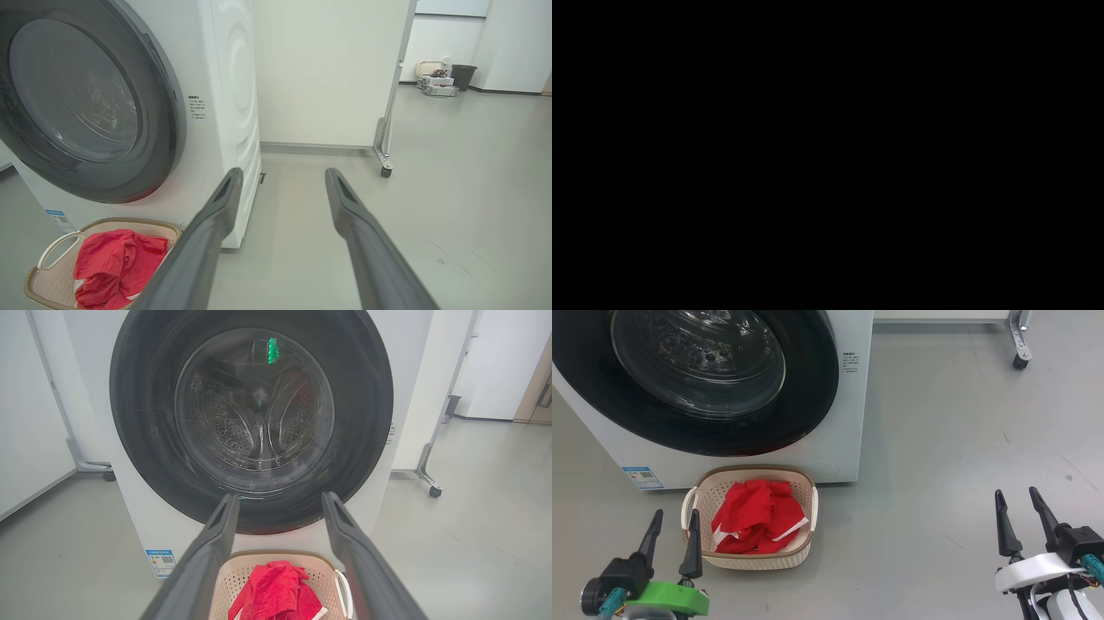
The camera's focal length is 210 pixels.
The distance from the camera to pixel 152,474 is forty centimetres.
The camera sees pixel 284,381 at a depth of forty centimetres.
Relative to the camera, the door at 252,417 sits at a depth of forty-four centimetres.
